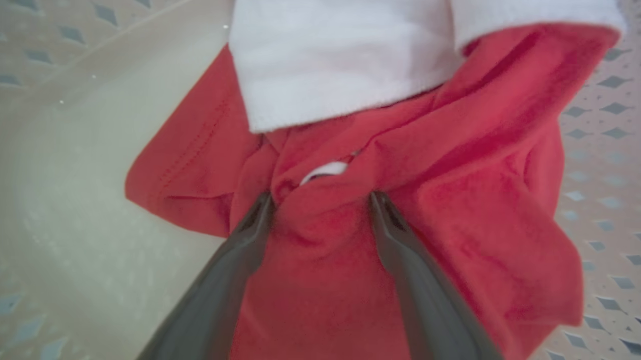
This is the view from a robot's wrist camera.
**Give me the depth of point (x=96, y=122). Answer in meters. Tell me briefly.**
From the lens, point (x=96, y=122) is about 0.123 meters away.

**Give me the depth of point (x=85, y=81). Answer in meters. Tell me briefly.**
From the lens, point (x=85, y=81) is about 0.113 meters away.

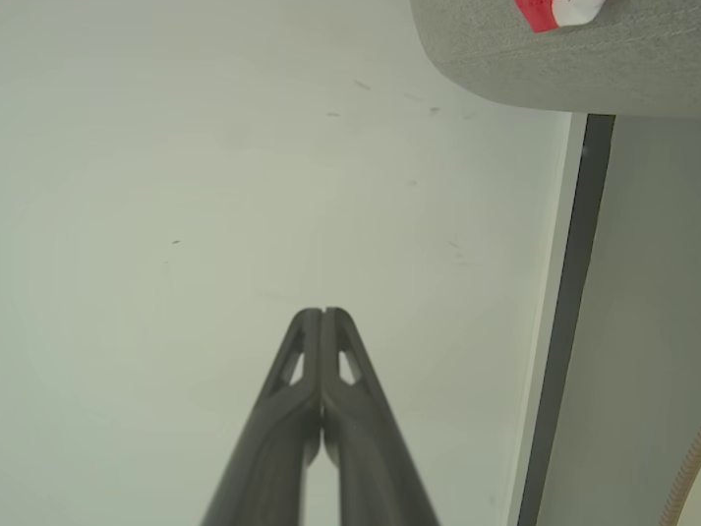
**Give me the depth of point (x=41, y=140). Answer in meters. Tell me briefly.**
From the lens, point (x=41, y=140) is about 0.567 meters away.

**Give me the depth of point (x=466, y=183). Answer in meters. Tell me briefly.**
From the lens, point (x=466, y=183) is about 0.663 meters away.

